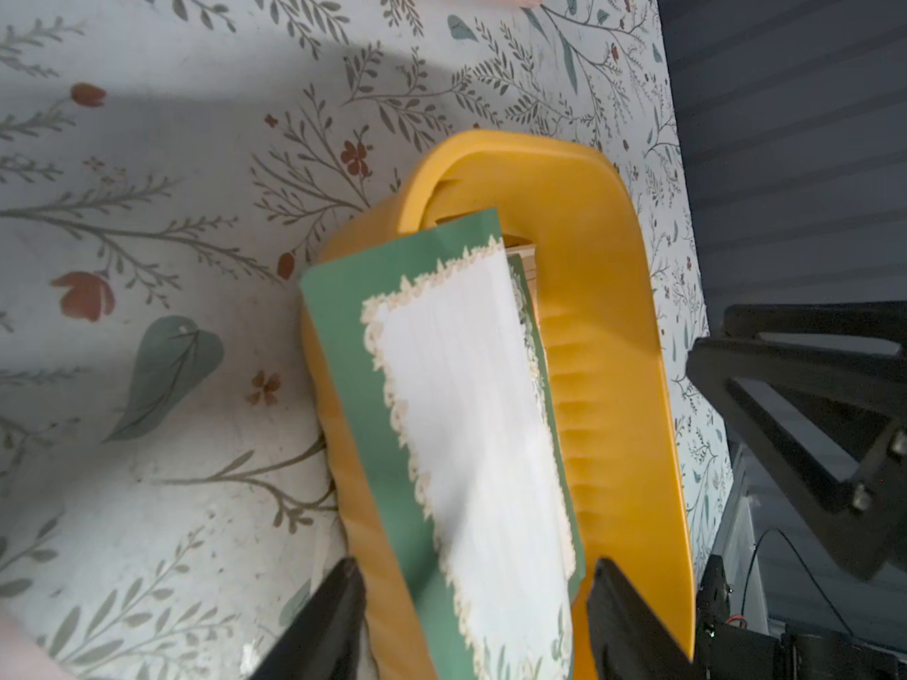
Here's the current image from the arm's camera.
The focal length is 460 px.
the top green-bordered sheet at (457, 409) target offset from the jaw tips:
0.1 in to the left; 0.8 in up; 1.1 in forward
